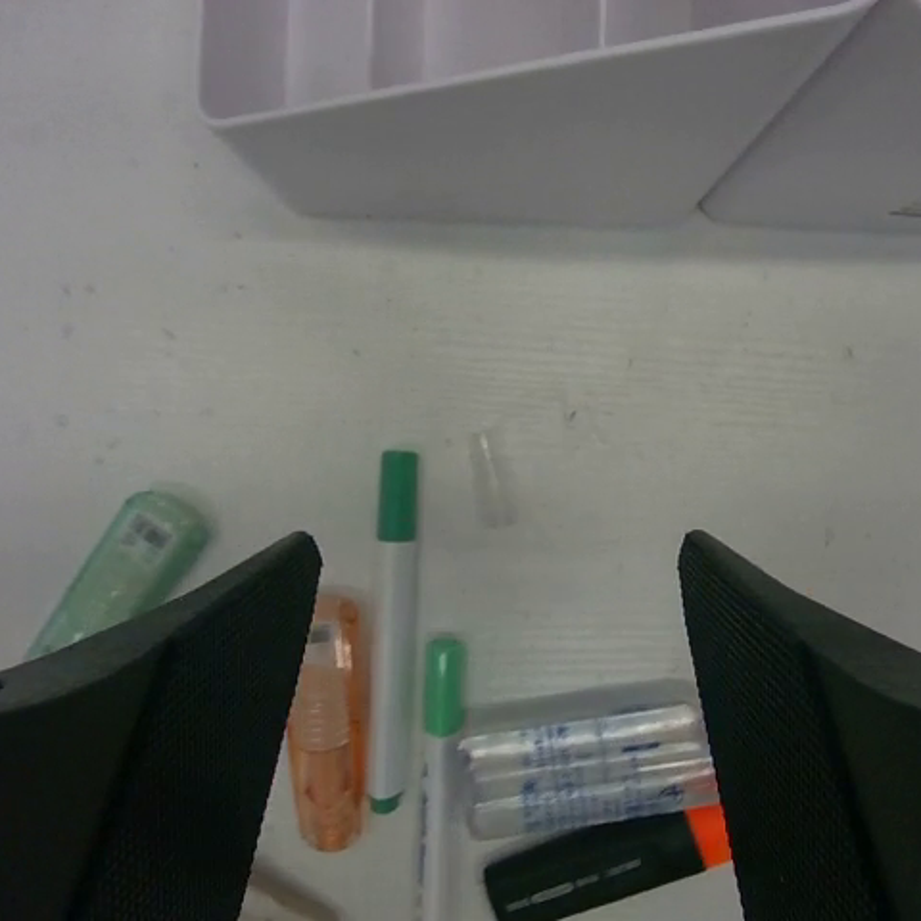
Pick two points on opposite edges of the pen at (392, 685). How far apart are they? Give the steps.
Actual span ~ 12.2 cm
Opposite edges: (388, 813), (401, 452)
Span in the image = sqrt((401 - 388)**2 + (813 - 452)**2) = 361 px
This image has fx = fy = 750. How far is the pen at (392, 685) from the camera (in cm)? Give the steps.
Depth = focal length * actual span / span in the image = 750 * 12.2 / 361 = 25.3 cm
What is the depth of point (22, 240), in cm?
25.2
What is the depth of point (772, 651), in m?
0.097
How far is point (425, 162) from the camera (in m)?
0.202
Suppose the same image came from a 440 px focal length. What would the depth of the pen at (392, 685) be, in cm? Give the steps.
Depth = focal length * actual span / span in the image = 440 * 12.2 / 361 = 14.9 cm
